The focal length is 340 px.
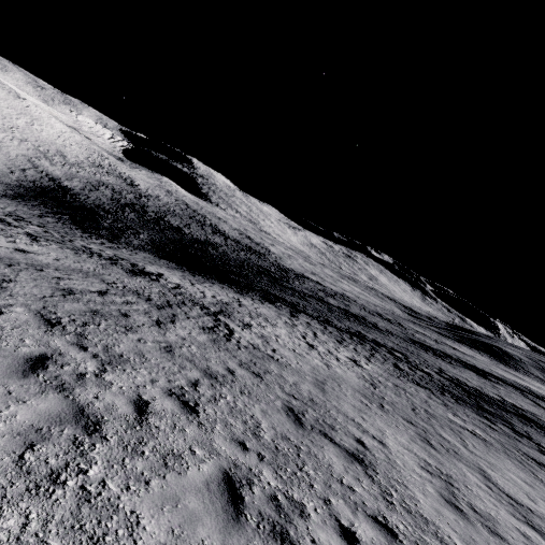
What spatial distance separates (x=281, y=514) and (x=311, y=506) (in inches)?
28.2

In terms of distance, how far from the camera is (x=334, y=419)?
9645mm

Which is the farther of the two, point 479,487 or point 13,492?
point 479,487

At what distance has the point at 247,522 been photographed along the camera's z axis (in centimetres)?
431

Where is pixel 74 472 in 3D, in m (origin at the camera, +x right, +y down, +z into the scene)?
(-2.39, 2.43, 4.00)

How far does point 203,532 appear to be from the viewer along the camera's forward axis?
3.87m

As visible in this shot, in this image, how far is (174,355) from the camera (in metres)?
9.49

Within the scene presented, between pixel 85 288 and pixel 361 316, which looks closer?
pixel 85 288

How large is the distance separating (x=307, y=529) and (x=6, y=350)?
5.90 metres

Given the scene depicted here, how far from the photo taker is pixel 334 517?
5180mm

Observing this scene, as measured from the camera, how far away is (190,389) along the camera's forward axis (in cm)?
768

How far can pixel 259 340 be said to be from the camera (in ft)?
53.3

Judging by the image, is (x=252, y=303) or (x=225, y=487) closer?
(x=225, y=487)

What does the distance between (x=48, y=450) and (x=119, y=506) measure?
121cm

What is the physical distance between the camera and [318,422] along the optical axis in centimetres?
887

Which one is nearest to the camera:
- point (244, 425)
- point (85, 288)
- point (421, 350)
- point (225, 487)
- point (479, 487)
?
point (225, 487)

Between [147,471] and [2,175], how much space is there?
78740 mm

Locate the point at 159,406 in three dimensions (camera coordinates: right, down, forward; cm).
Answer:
(-214, 257, 636)

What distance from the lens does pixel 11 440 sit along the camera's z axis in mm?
4103

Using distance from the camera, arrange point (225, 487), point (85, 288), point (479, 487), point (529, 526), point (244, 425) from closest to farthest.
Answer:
1. point (225, 487)
2. point (244, 425)
3. point (529, 526)
4. point (479, 487)
5. point (85, 288)

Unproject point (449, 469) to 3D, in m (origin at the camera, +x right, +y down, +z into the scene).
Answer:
(5.25, 5.83, 9.63)

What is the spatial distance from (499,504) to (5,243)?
20.2 metres

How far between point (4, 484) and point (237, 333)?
40.1 ft
